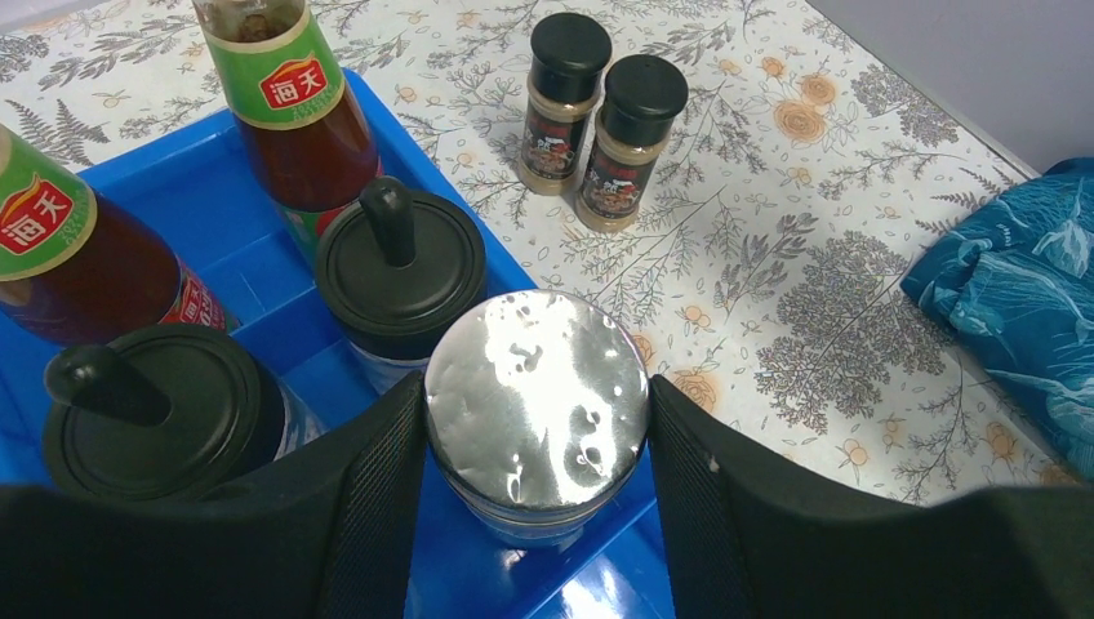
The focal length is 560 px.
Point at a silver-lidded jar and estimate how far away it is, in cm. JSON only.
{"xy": [536, 361], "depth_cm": 13.5}
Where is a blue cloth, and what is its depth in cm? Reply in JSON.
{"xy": [1019, 297], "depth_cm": 32.0}
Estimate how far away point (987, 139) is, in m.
0.453
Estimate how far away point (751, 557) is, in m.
0.071
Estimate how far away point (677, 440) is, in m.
0.109
